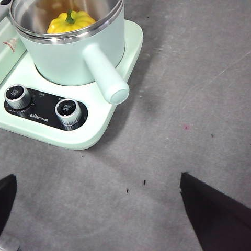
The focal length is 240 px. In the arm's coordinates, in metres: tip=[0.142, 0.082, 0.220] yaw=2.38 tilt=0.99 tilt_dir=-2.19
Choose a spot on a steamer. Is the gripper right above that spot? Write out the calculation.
Steamer: at (73, 58)
Where the gripper would land: (132, 243)
Error right in the picture: about -0.052 m
Error up in the picture: about 0.203 m
Picture right, in the arm's axes = (cos(yaw), sin(yaw)) = (cos(2.38), sin(2.38)) = (-0.724, 0.690)
Picture up, in the arm's axes = (-sin(yaw), cos(yaw)) = (-0.690, -0.724)
Move = error right * picture right + error up * picture up = -0.052 * (-0.724, 0.690) + 0.203 * (-0.690, -0.724) = (-0.102, -0.183) m
Target = tip + move = (0.142, 0.082) + (-0.102, -0.183) = (0.040, -0.101) m
Length of the move = sqrt((-0.102)^2 + (-0.183)^2) = 0.210 m
Lined up (within 0.02 m)? 0.210 >= 0.02, so no
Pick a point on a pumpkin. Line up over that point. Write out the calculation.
Pumpkin: at (69, 22)
Where the gripper would land: (132, 243)
Error right in the picture: about -0.065 m
Error up in the picture: about 0.286 m
Picture right, in the arm's axes = (cos(yaw), sin(yaw)) = (cos(2.38), sin(2.38)) = (-0.724, 0.690)
Picture up, in the arm's axes = (-sin(yaw), cos(yaw)) = (-0.690, -0.724)
Move = error right * picture right + error up * picture up = -0.065 * (-0.724, 0.690) + 0.286 * (-0.690, -0.724) = (-0.150, -0.252) m
Target = tip + move = (0.142, 0.082) + (-0.150, -0.252) = (-0.008, -0.170) m
Length of the move = sqrt((-0.150)^2 + (-0.252)^2) = 0.293 m
Already lined up (within 0.02 m)? 0.293 >= 0.02, so no
